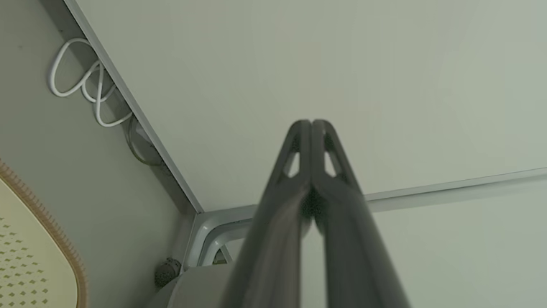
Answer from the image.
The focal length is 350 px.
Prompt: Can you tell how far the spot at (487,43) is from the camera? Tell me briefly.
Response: The spot at (487,43) is at a depth of 59.1cm.

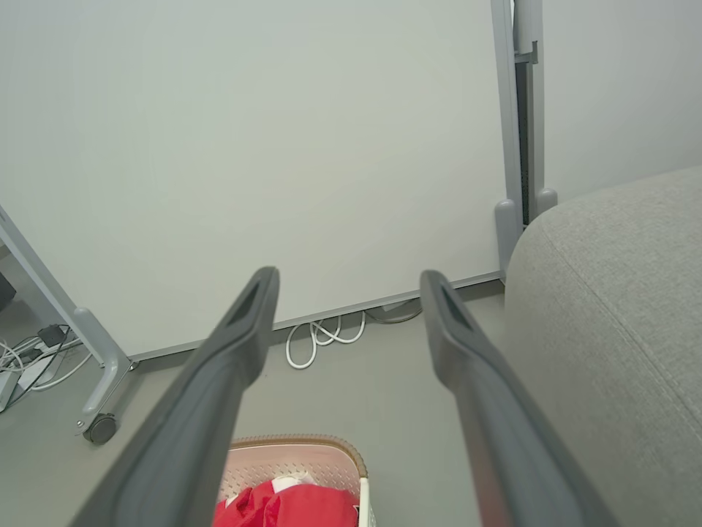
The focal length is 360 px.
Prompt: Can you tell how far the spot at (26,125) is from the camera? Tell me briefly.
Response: The spot at (26,125) is at a depth of 59.8cm.

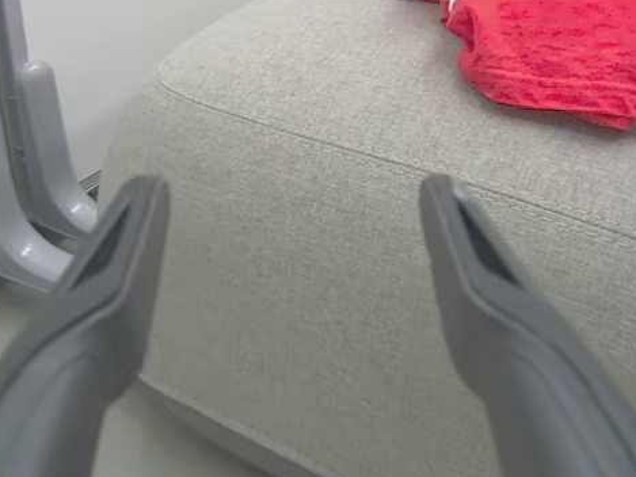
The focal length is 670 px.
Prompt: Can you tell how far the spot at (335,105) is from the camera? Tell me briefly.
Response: The spot at (335,105) is at a depth of 35.7cm.

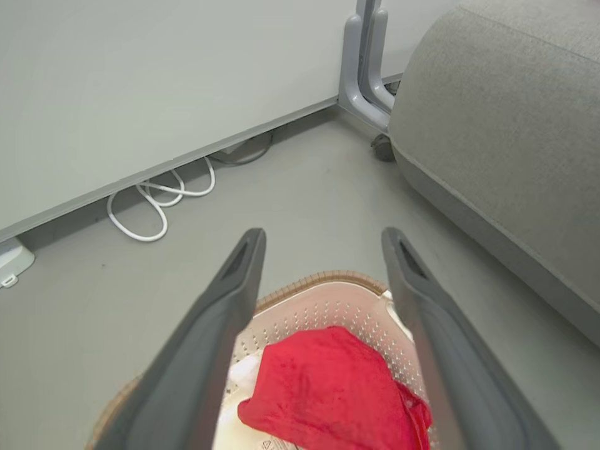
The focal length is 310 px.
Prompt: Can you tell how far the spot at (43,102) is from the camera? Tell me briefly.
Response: The spot at (43,102) is at a depth of 38.9cm.

